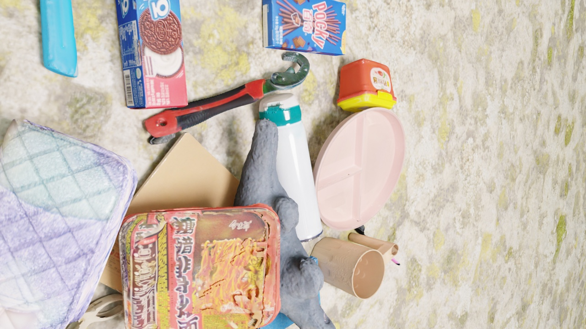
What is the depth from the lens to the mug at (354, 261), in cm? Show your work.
Edge pixels: (315, 243), (383, 277)
Physical span across the line of sight ≈ 13.2 cm
Span in the image = √((383 - 315)² + (277 - 243)²) = 76 px
Focal length ≈ 420 px
Distance from the camera = focal length × physical span / span in the image = 420 × 13.2 / 76 = 72.9 cm
